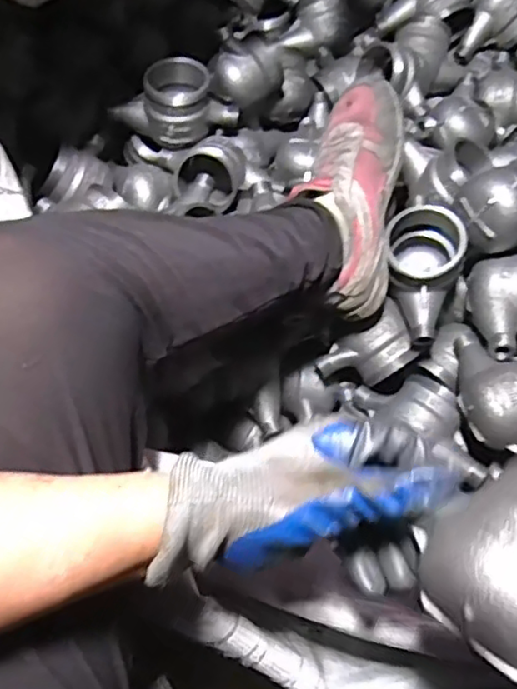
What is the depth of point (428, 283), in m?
0.62
